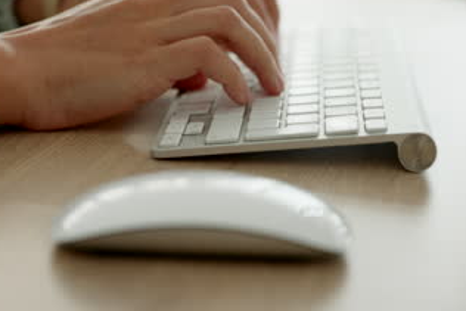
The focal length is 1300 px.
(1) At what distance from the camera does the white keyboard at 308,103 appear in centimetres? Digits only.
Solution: 61.3
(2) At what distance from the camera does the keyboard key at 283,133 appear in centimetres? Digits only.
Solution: 58.1
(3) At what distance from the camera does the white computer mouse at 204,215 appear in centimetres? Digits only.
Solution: 48.4
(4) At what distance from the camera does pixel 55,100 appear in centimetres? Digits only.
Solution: 61.9
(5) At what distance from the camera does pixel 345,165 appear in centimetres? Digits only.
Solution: 57.8
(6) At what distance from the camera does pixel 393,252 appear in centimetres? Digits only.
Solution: 50.3
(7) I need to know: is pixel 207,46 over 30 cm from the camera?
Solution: Yes
